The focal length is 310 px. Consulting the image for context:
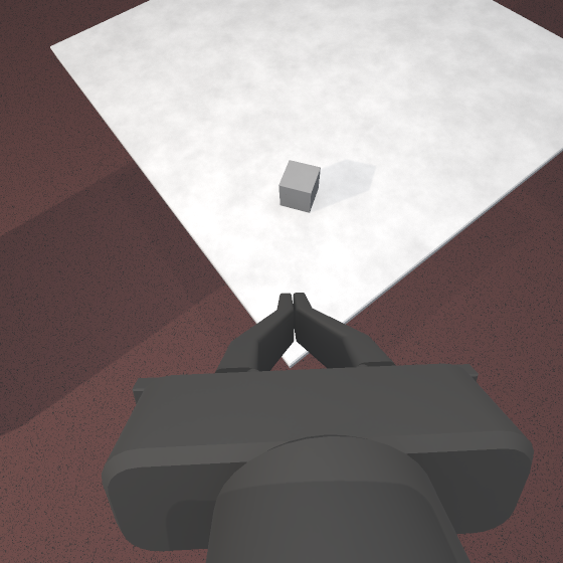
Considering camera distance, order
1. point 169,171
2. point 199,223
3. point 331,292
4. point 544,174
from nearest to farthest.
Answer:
point 331,292 → point 199,223 → point 169,171 → point 544,174

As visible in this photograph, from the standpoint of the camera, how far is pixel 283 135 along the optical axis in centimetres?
52.2

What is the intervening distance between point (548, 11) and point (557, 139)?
2.08 metres

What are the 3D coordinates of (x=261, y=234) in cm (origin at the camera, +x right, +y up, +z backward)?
(-2.9, 6.8, -45.4)

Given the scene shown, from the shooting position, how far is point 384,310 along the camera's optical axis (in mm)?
1159

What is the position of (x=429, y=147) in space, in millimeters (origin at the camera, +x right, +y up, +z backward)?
(238, 215, -499)

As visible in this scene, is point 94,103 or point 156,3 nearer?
point 94,103

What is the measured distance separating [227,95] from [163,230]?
874 mm

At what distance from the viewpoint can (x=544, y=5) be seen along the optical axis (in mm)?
1761

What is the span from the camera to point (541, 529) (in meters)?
0.90

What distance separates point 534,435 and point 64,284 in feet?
5.79

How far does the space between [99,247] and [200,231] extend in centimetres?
107.1

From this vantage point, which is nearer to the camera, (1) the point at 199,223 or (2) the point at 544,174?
(1) the point at 199,223

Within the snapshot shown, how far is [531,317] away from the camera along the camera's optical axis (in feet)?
3.69

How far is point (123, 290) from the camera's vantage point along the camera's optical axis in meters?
1.24

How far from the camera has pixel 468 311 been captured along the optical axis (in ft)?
3.75

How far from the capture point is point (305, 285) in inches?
16.65
